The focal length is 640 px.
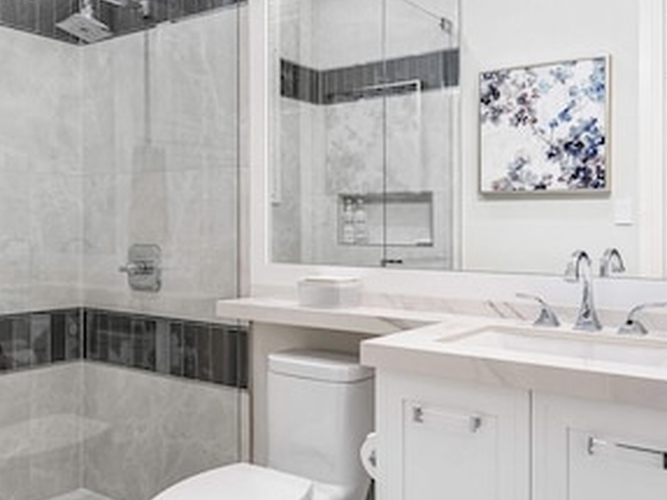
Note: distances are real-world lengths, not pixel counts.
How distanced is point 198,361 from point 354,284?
2.25ft

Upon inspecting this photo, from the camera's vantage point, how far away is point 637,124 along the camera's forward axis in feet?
5.21

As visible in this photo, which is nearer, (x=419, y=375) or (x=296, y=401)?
(x=419, y=375)

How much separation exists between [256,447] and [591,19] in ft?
5.63

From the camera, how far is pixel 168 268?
2.31 m

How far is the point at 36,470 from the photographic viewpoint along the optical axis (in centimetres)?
210

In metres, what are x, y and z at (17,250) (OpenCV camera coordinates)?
(-0.98, 0.00, 2.07)

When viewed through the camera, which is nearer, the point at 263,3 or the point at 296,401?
the point at 296,401

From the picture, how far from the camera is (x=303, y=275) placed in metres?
2.21

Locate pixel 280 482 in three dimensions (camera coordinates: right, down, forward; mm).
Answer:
(-139, 629, 1760)

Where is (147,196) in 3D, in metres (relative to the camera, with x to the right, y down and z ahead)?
(-0.64, -0.19, 2.28)

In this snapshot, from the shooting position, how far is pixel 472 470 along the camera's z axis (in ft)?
4.17

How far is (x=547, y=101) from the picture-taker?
1723 mm

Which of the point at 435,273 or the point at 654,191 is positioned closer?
the point at 654,191

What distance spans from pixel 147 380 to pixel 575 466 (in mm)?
1594

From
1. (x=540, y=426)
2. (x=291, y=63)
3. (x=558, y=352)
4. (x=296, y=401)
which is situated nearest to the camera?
(x=540, y=426)

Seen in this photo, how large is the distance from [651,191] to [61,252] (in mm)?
1792

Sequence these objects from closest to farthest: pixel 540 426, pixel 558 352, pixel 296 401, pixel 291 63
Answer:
pixel 540 426 → pixel 558 352 → pixel 296 401 → pixel 291 63

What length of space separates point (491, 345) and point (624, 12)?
92cm

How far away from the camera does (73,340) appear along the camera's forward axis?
7.17 feet

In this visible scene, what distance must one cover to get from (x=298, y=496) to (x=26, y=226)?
1.20m

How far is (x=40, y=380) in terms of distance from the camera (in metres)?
2.12

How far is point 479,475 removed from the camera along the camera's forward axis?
126cm
